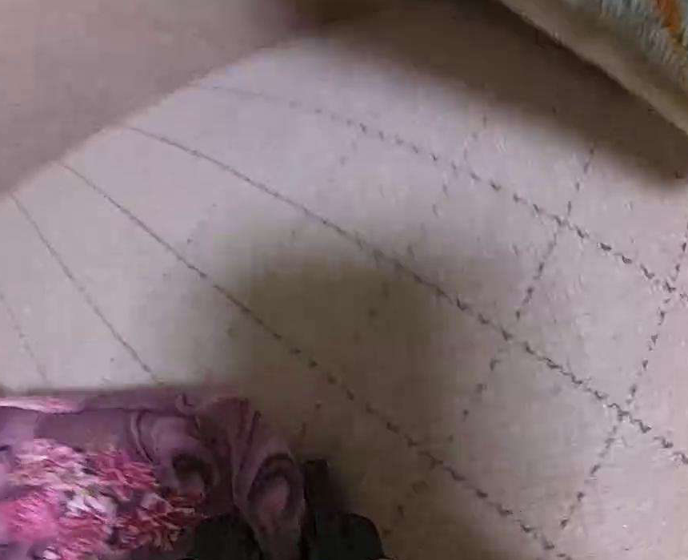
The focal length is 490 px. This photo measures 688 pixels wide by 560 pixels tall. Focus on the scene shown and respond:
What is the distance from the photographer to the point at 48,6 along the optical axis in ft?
0.491

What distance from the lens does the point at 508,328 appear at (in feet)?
0.342

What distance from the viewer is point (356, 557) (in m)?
0.076

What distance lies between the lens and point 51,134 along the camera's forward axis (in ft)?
0.651

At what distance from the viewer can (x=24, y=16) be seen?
0.150 metres

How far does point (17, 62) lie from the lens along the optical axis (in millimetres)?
166
